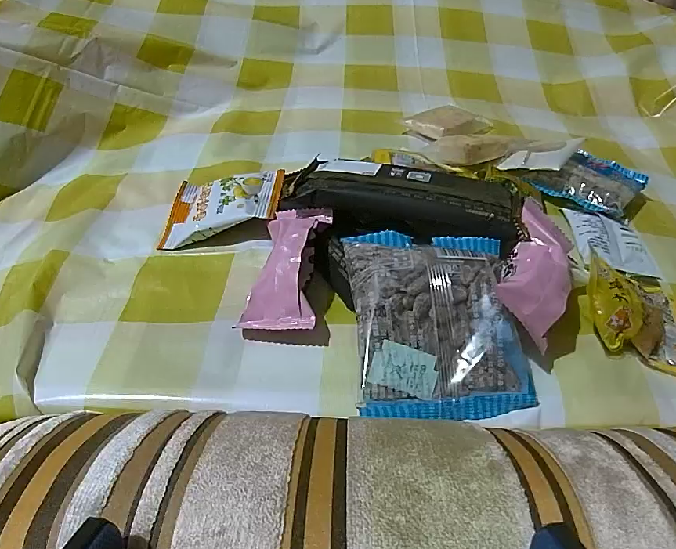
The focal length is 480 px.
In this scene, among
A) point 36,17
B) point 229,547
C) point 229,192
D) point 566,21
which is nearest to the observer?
point 229,547

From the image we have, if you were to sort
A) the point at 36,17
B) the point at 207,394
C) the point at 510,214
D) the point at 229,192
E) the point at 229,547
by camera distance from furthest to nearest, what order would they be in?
the point at 36,17 → the point at 229,192 → the point at 510,214 → the point at 207,394 → the point at 229,547

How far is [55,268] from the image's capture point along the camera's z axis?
0.274 metres

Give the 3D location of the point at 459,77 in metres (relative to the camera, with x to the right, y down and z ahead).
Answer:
(0.136, -0.232, 0.512)

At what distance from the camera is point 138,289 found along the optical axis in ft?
0.873

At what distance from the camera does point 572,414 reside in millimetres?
202

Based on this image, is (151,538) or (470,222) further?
(470,222)

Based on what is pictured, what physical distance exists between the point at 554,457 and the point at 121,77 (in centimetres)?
48.5

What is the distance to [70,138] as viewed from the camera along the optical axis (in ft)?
1.289

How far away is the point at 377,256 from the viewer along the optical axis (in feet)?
0.761

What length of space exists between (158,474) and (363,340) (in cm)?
11.1

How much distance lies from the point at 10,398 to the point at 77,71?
337mm

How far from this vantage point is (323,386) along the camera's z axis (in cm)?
21.5

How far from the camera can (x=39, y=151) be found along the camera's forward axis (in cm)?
37.2

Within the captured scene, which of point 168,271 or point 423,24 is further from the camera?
point 423,24

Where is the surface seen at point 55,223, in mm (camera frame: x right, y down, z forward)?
(-210, -49, 320)

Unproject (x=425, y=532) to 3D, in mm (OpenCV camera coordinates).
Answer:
(23, 64, 107)

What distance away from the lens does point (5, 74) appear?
1.137 ft

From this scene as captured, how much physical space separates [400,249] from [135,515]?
168 mm

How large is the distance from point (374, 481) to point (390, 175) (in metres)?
0.200

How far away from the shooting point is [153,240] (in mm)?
300

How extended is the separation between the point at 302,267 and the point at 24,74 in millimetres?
355

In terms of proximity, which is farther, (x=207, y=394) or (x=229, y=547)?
(x=207, y=394)
